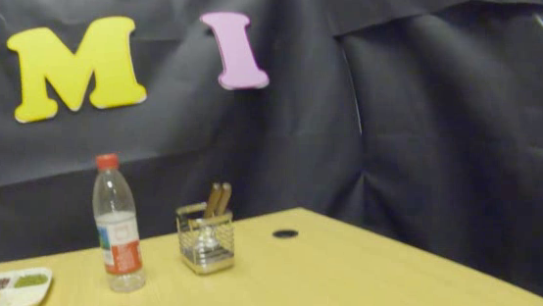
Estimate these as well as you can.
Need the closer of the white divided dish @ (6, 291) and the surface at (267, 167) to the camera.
the white divided dish @ (6, 291)
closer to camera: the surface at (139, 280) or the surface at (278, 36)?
the surface at (139, 280)
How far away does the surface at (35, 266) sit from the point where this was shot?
roughly 45.9 cm
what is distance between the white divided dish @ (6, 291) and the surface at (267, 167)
roughly 79.9 cm
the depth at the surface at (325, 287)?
roughly 41.4 cm
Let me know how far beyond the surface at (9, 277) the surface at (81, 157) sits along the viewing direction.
roughly 31.5 cm
